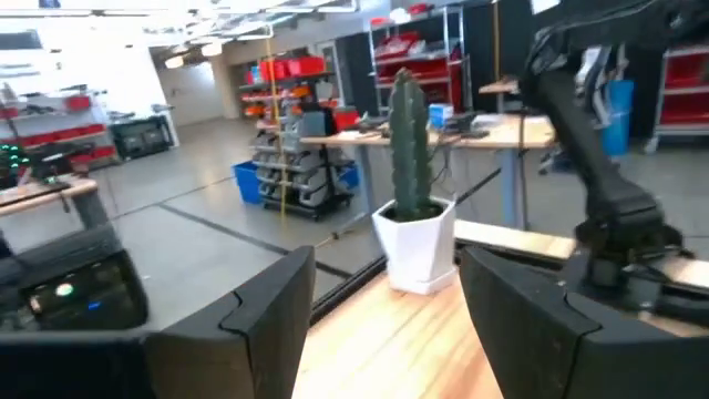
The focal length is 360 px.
Depth to the surface at (x=129, y=298), please.
a. 0.56 metres
b. 2.12 metres
c. 1.36 metres
d. 0.87 metres
b
At what distance from the camera does the surface at (x=469, y=374) appear?
a. 0.04 metres
b. 0.21 metres
c. 0.46 metres
d. 0.10 metres
c
What is the true 3D distance from the surface at (x=641, y=128) to the surface at (x=253, y=115)?
a. 3.94 metres
b. 6.98 metres
c. 2.23 metres
a
How far are the surface at (x=469, y=374) and the surface at (x=147, y=95) from each other?
a. 3.66 metres
b. 5.72 metres
c. 2.34 metres
b
So how far away from us is the surface at (x=641, y=128) in this picture?
a. 2.37 metres
b. 3.62 metres
b
depth from camera for the surface at (x=253, y=115)
a. 1.20 metres
b. 2.07 metres
c. 3.57 metres
d. 6.16 metres
c
Quick one: depth of the surface at (x=569, y=217)?
a. 2.63 metres
b. 7.71 metres
c. 4.50 metres
a
Estimate depth: the surface at (x=147, y=95).
a. 9.82 metres
b. 4.97 metres
b
